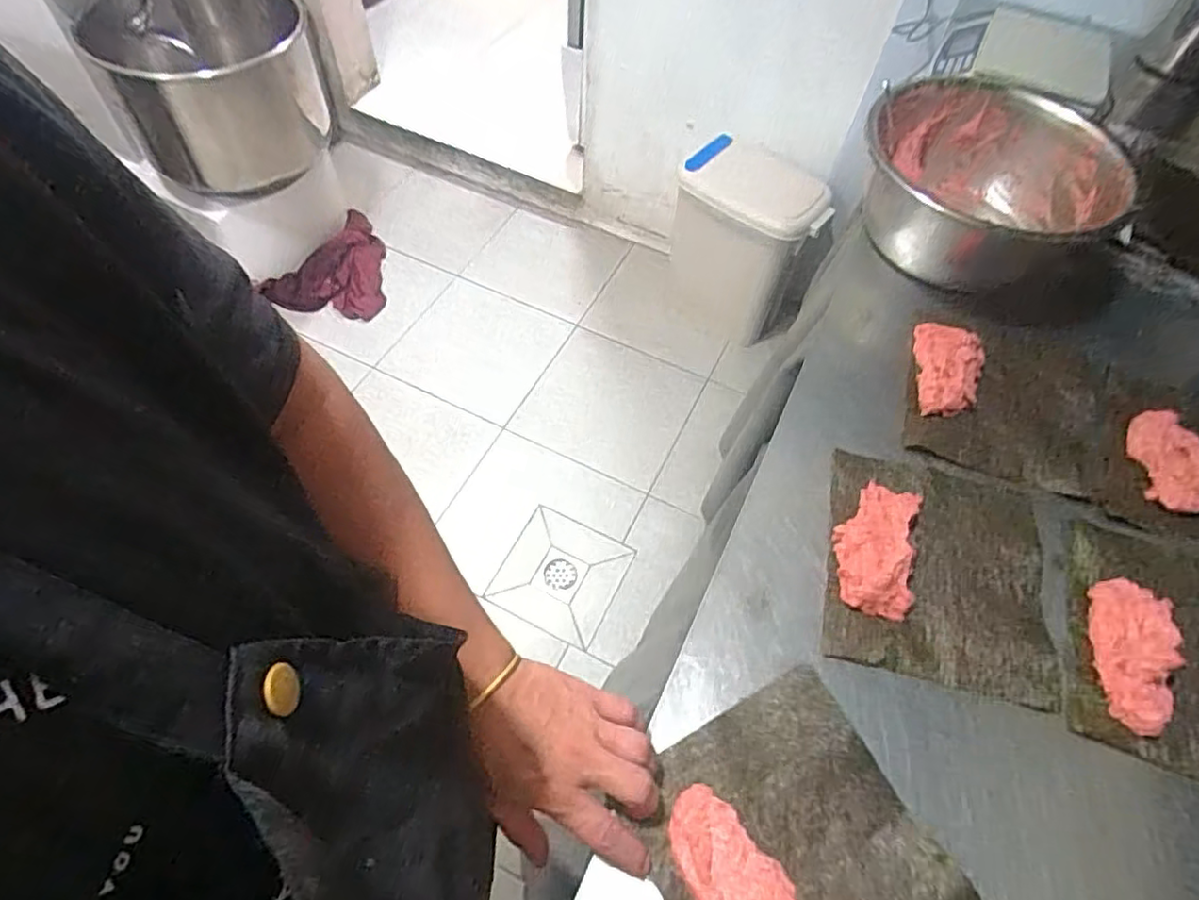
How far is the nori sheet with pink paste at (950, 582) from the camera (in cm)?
55.0
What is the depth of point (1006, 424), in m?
0.641
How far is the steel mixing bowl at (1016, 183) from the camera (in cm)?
76.5
